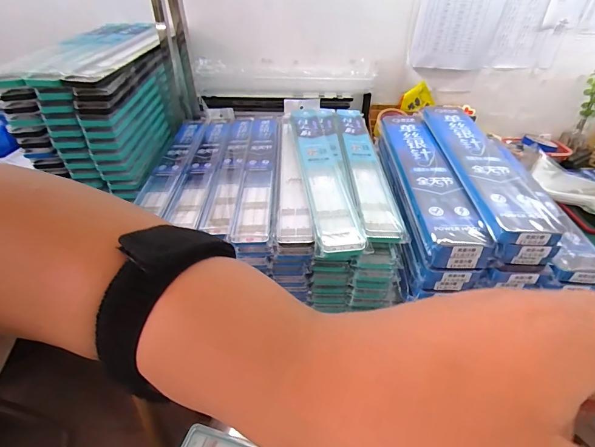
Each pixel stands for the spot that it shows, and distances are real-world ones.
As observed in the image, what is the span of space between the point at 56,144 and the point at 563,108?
1.30m

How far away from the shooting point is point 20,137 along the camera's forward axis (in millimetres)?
678

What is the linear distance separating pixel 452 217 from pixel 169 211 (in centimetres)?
46.2

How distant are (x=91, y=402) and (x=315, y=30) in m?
1.24

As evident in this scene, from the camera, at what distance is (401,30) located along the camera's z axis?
2.931 ft

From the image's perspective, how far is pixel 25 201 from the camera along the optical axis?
23.4 centimetres

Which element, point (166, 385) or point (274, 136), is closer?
point (166, 385)

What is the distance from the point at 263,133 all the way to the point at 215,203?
0.800ft

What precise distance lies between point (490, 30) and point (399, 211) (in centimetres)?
67.7

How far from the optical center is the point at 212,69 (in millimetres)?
925

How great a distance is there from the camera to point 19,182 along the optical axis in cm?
20.3

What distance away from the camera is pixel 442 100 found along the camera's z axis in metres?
1.01

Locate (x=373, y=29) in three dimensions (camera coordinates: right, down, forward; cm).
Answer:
(20.0, -51.4, 90.9)

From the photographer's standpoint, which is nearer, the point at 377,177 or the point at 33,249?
the point at 33,249

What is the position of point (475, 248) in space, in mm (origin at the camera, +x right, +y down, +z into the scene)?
(245, 35, 473)

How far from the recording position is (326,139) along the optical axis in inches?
26.86

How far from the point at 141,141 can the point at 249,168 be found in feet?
0.88

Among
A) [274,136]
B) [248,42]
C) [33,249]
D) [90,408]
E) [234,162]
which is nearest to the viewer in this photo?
[33,249]

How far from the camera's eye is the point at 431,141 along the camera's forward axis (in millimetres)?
696

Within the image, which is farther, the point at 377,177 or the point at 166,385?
the point at 377,177

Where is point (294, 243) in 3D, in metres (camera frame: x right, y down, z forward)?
(-0.004, 0.029, 0.498)

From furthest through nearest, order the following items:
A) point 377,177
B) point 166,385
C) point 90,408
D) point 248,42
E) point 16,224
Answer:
point 90,408
point 248,42
point 377,177
point 16,224
point 166,385

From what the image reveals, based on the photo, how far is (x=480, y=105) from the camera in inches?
39.76
